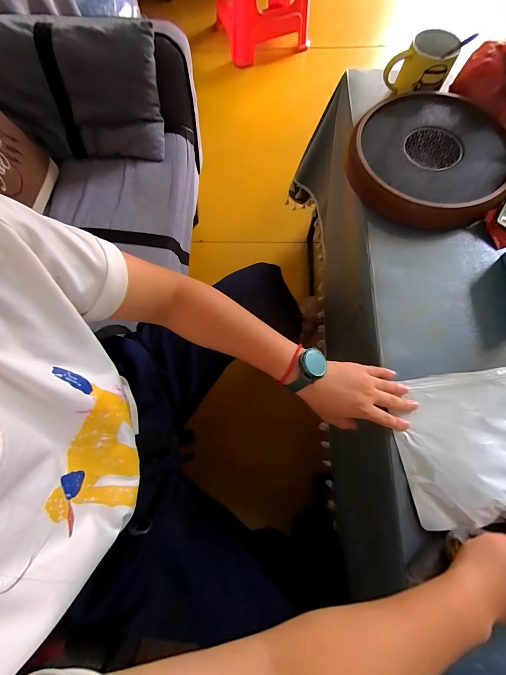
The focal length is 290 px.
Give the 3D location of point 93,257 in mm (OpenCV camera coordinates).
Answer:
(-154, -77, 269)

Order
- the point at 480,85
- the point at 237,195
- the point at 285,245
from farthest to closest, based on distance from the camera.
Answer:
the point at 237,195, the point at 285,245, the point at 480,85

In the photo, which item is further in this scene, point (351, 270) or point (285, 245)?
point (285, 245)

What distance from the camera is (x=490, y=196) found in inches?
18.55

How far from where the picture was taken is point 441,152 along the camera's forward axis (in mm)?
513

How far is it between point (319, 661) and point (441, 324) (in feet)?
1.37

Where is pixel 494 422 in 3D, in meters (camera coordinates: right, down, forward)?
(0.310, 0.108, 0.402)

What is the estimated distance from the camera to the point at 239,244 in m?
1.16

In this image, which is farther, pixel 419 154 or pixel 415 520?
pixel 419 154

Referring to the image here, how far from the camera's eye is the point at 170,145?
0.83 metres

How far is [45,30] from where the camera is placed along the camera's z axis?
2.067 feet

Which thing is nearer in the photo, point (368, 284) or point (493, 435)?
point (493, 435)

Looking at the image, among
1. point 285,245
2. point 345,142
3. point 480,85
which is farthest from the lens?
point 285,245

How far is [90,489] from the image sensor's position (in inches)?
11.42

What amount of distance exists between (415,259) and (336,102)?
1.523 feet

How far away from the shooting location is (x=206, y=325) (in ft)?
1.19

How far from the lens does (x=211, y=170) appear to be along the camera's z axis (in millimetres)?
1579

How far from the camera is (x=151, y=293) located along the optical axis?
339 millimetres

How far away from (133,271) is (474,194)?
536 millimetres

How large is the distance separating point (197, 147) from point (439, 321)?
943 millimetres

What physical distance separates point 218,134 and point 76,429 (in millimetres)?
1746

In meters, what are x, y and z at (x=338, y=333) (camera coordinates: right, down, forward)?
(0.143, -0.009, 0.516)

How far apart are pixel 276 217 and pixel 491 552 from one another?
5.454 ft
